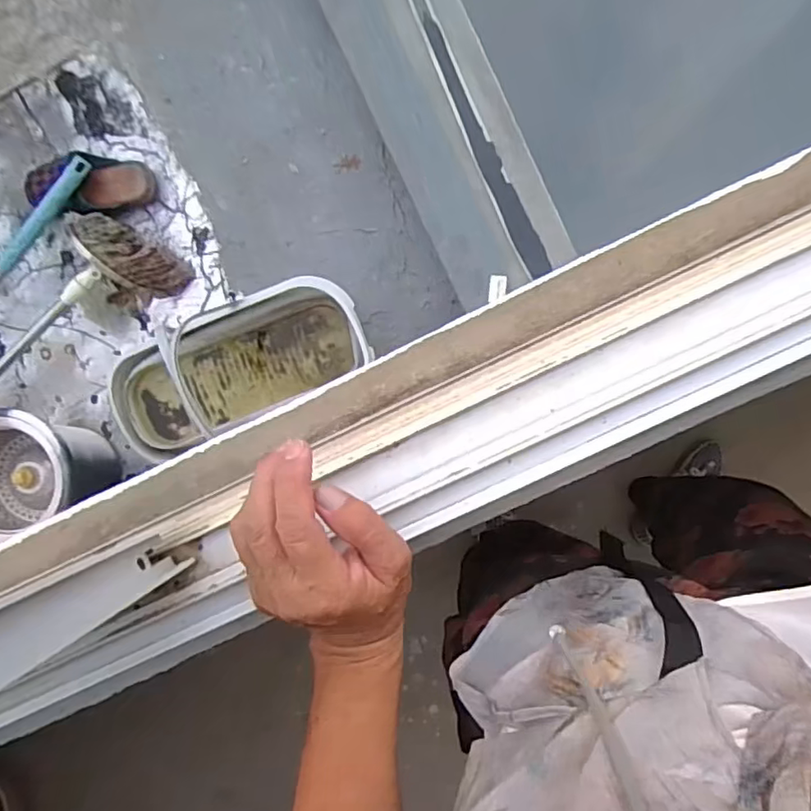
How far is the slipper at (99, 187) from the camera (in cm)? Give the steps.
Opposite edges: (26, 175), (158, 193)
Real size across the view ≈ 26.8 cm
Apparent size = √((158 - 26)² + (193 - 175)²) = 133 px
Focal length ≈ 600 px
Depth = focal length · real size / apparent size = 600 · 26.8 / 133 = 120.9 cm
